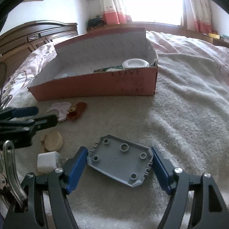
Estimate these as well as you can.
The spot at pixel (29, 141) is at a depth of 0.085 m.
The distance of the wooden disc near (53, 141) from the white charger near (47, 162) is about 0.036 m.
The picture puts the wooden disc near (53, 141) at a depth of 0.132 m.
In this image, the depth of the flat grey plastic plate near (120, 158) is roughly 0.108 m.
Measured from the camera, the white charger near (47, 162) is 0.102 m away.
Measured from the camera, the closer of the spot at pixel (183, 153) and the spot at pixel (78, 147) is the spot at pixel (183, 153).
